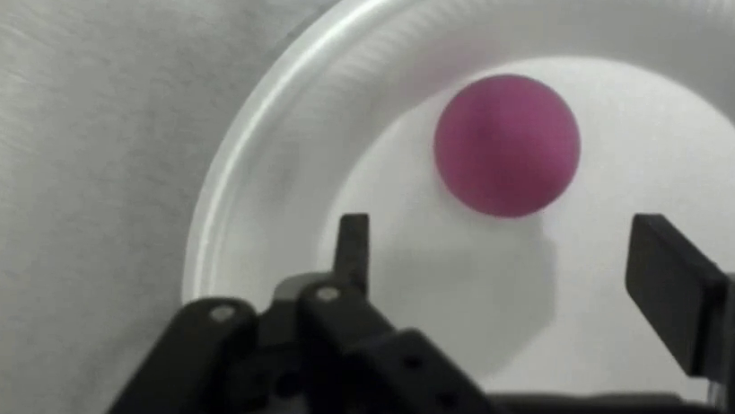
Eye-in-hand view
Q: How far away does the purple ball at [508, 145] sit from the point where this was shot? A rough figure will do. Don't use digits.
A: One hundred ninety millimetres.
Q: How far away does the spot at [471, 51] sit from the point where this was shot? A rough figure will do. Don't use digits.
A: One hundred eighty-eight millimetres.
Q: How far away does the spot at [153, 256] sit from the point where this was shot? A rough figure will do. Don't use digits.
A: Two hundred sixteen millimetres.
Q: How far away does the spot at [131, 43] sit from the point where this was shot? A rough figure will do. Don't use digits.
A: One hundred ninety-five millimetres.
Q: How far away does the spot at [39, 317] sit from the point where this was shot? A rough figure will do. Don't use digits.
A: Two hundred twenty-two millimetres.
Q: How far away does the spot at [120, 208] sit from the point where this was shot? A rough figure will do. Don't use digits.
A: Two hundred eleven millimetres.
Q: What's the depth to the spot at [403, 90]? A rough figure will do. Don't use digits.
A: One hundred ninety-two millimetres.
